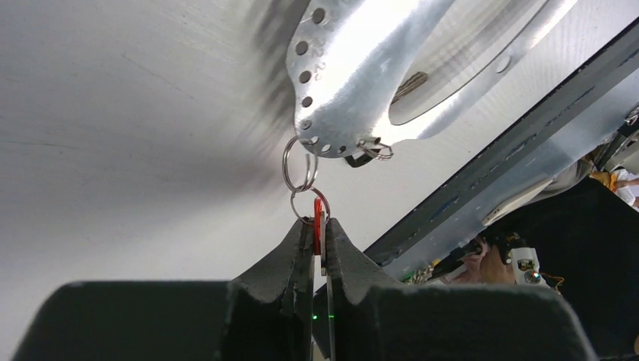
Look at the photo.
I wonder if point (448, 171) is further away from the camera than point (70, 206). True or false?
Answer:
True
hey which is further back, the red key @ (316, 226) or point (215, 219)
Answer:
Point (215, 219) sits farther back.
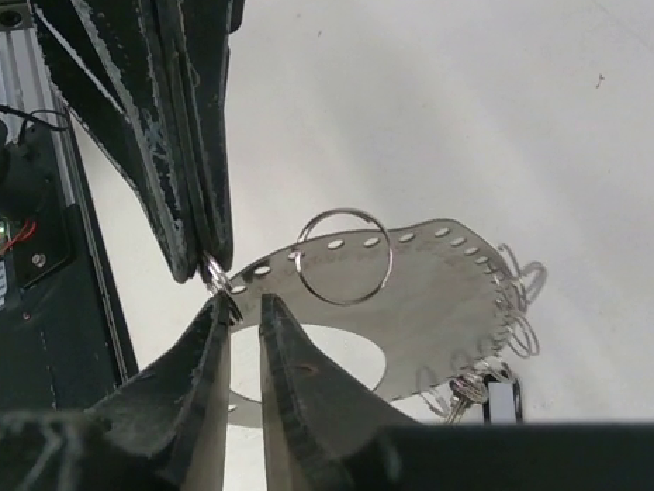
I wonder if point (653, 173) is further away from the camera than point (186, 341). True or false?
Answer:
True
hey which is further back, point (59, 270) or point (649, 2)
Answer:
Point (59, 270) sits farther back.
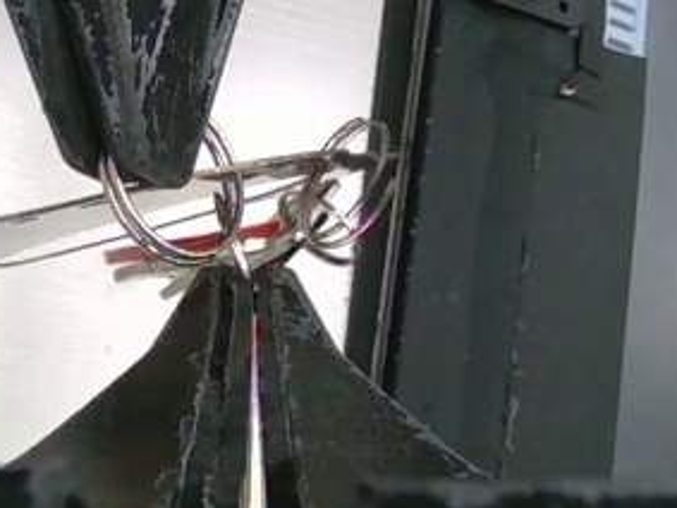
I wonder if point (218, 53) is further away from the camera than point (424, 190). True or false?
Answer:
False
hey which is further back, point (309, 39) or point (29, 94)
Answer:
Point (309, 39) sits farther back.
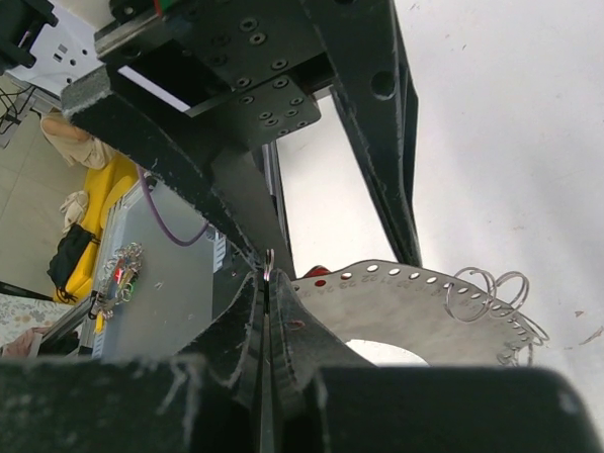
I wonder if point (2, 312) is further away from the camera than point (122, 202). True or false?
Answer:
True
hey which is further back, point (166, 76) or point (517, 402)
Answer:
Point (166, 76) sits farther back.
